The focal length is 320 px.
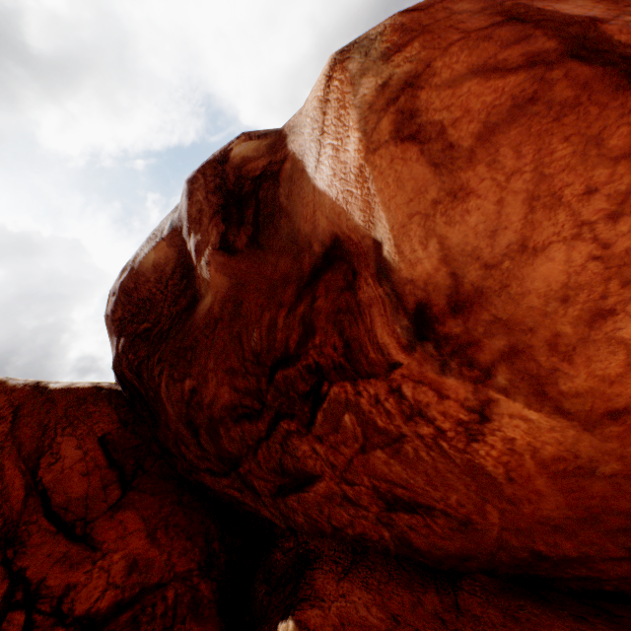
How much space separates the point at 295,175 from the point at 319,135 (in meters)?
1.11

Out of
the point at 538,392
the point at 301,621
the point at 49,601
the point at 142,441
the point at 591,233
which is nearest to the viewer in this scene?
the point at 591,233

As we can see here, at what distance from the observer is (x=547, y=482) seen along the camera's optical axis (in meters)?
4.45

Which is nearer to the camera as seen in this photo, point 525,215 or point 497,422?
point 525,215

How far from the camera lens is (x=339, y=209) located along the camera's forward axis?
5387 millimetres

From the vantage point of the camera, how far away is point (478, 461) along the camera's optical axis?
4.66 meters

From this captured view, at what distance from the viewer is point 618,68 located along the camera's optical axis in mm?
3072

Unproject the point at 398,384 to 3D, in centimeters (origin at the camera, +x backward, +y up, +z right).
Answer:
(-488, -106, 129)

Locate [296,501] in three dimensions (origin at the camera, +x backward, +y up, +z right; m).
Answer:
(-7.26, -4.28, -0.44)

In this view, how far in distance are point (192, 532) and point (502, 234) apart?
10.9m

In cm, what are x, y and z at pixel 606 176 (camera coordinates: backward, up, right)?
(-320, 141, 296)

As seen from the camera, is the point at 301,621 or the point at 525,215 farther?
the point at 301,621

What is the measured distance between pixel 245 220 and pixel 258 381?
3.78 metres

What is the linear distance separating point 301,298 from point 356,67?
12.7 ft

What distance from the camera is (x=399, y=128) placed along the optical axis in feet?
13.8

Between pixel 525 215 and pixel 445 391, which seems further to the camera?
pixel 445 391

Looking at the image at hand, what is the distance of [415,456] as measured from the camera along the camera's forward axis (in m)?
5.08

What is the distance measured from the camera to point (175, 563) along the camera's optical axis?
8.34 meters

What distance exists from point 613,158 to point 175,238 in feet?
32.0

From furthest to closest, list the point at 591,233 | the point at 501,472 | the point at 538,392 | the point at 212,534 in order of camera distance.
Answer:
1. the point at 212,534
2. the point at 501,472
3. the point at 538,392
4. the point at 591,233

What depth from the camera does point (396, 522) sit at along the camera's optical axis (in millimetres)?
6137

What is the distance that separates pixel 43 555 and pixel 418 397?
932 cm

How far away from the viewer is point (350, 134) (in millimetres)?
4711
